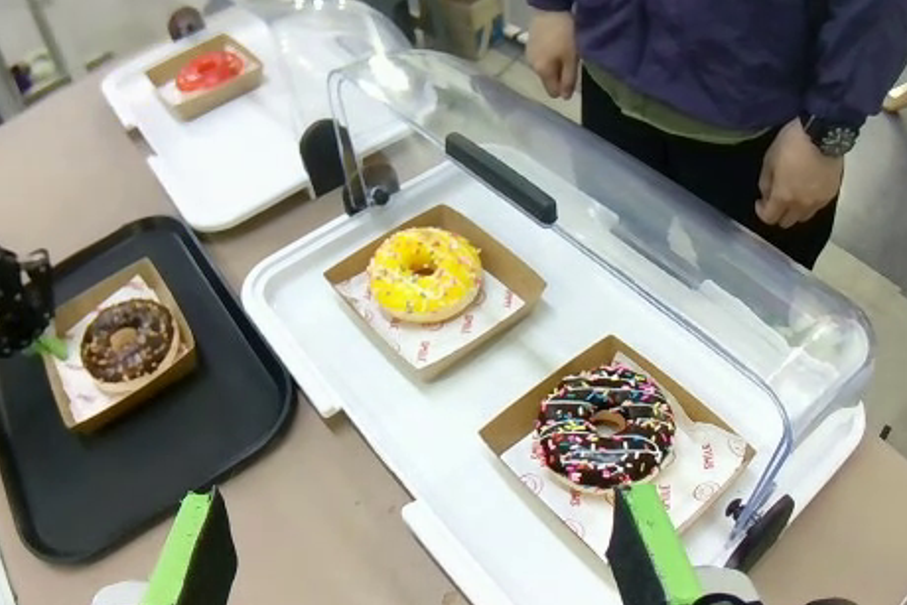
open gripper how much for the yellow donut at column 422, row 272? Report lengths in meters.
0.091 meters
Which has the lower depth value, the yellow donut at column 422, row 272 or the sprinkled donut at column 608, row 422?
the sprinkled donut
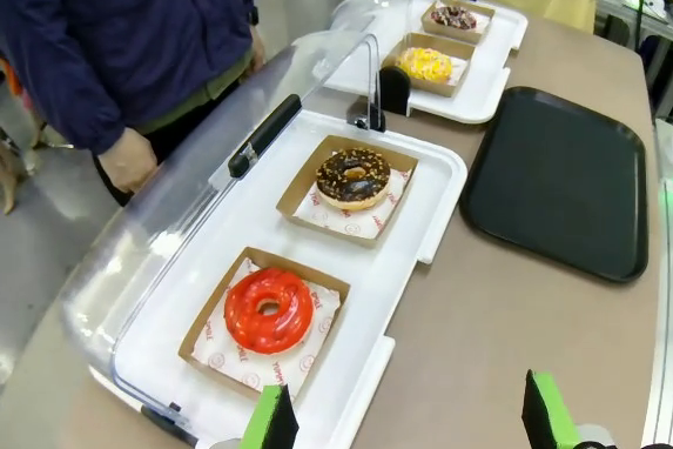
open gripper how much for the red-glazed donut at column 260, row 333? Report lengths in meters.
0.091 meters
Which has the lower depth value, the black tray at column 554, row 188 or the red-glazed donut at column 260, row 333?
the red-glazed donut
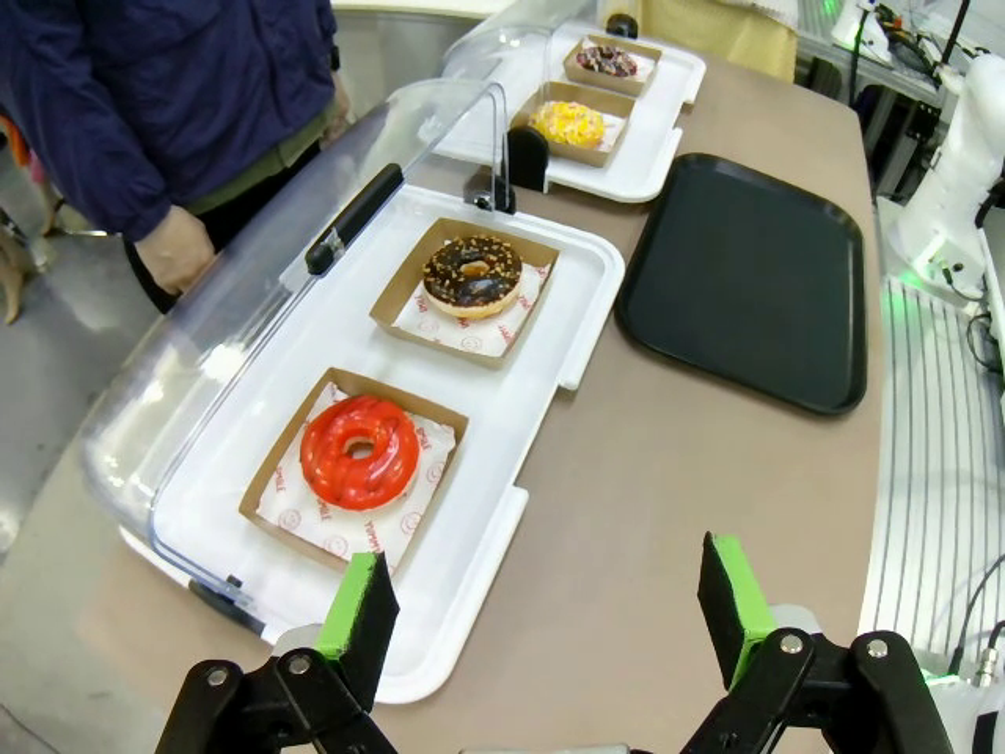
Which has the lower depth value, the white tray at column 448, row 569 or the black tray at column 741, row 289?
the white tray
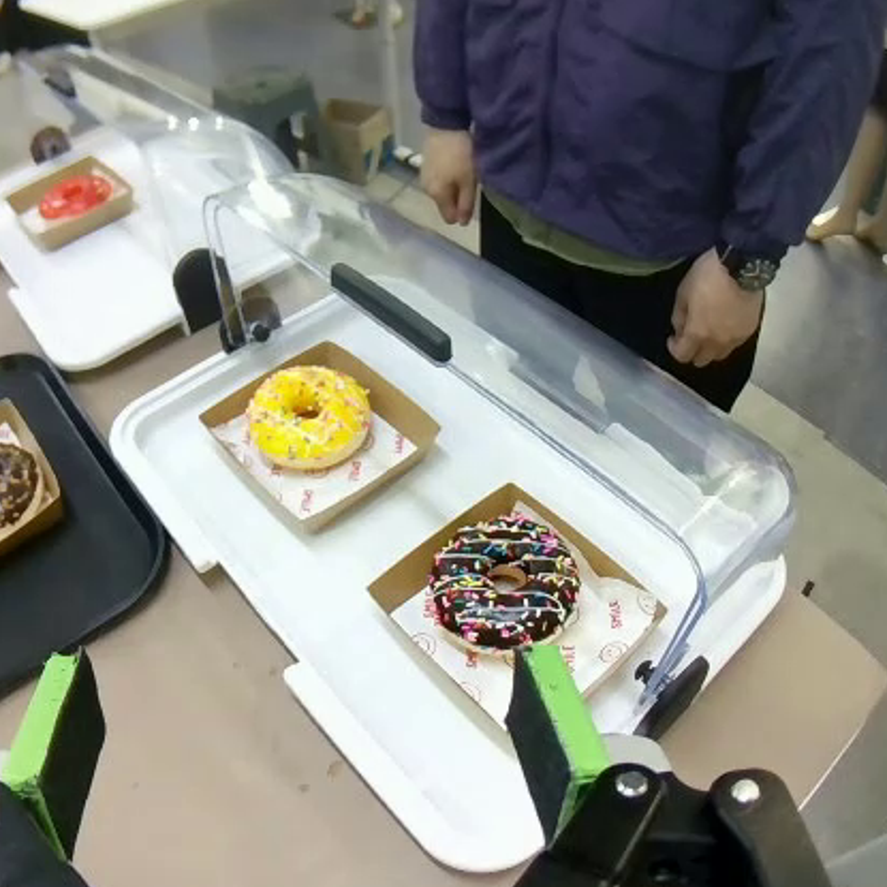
Which has the lower depth value, the sprinkled donut at column 507, row 578 or the yellow donut at column 306, row 415?
the sprinkled donut
